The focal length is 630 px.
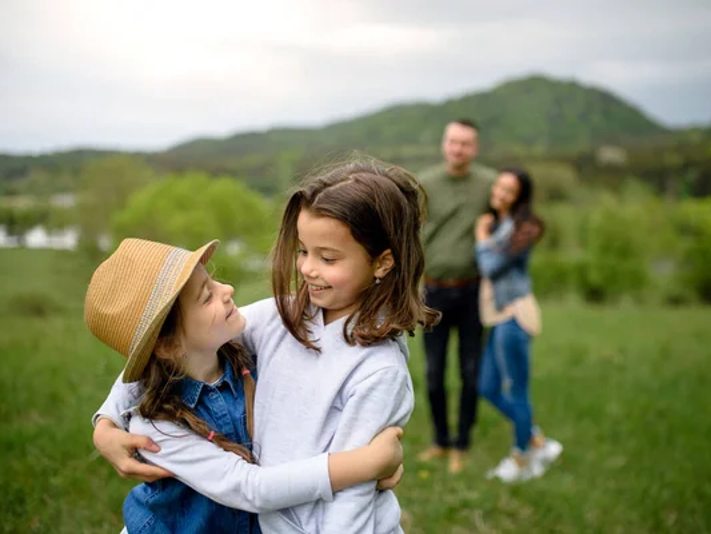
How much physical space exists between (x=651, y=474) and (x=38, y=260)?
7.08m

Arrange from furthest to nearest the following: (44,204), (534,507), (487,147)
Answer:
1. (487,147)
2. (44,204)
3. (534,507)

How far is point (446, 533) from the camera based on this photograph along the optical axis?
3.27 m

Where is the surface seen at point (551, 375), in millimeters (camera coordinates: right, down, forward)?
(2059, 1141, 6553)

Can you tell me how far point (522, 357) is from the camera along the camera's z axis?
13.6 ft

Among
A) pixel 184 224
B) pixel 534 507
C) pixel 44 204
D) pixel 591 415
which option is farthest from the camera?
pixel 184 224

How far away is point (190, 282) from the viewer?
158cm

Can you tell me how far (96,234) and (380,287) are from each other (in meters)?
10.4

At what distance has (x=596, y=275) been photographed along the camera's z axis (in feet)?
74.2

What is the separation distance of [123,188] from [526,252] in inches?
417

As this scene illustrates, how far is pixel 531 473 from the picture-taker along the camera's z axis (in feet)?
13.7

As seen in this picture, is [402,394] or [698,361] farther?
[698,361]

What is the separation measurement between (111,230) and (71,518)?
380 inches

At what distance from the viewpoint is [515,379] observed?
4159 millimetres

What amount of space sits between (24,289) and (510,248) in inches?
271

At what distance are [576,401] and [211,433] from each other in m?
4.68

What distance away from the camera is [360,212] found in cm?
156

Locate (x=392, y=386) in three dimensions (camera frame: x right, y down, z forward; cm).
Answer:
(9, 28, 150)

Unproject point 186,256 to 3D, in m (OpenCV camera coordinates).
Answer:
(-0.41, -0.02, 1.53)

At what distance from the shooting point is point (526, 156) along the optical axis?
23140 millimetres

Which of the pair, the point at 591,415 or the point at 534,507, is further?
the point at 591,415

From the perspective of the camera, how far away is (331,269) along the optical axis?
5.19 ft

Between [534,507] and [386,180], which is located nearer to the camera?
[386,180]
